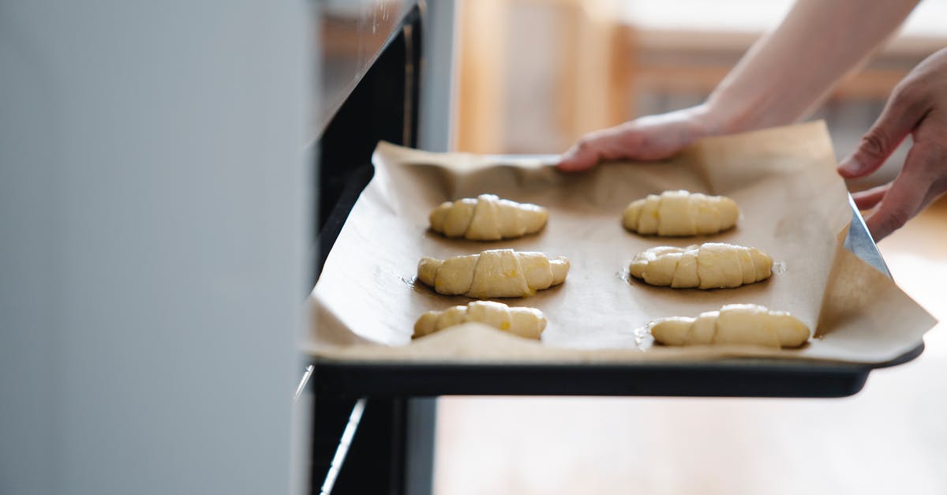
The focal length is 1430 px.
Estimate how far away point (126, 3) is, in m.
0.774
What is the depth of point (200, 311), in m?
0.795
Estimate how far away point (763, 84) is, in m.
1.548
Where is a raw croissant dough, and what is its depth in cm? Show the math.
Pixel: (733, 327)
Edges: (652, 329), (806, 327)
Size in the image = √((806 - 652)² + (329 - 327)²) = 154 px
Physical size ≈ 11.6 cm
Depth = focal length · physical size / size in the image = 1430 · 11.6 / 154 = 107.7 cm
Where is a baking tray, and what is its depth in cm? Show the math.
Pixel: (591, 373)
Edges: (316, 359), (918, 354)
Size in the image = √((918 - 316)² + (359 - 354)²) = 602 px
Physical size ≈ 39.8 cm
Depth = focal length · physical size / size in the image = 1430 · 39.8 / 602 = 94.5 cm
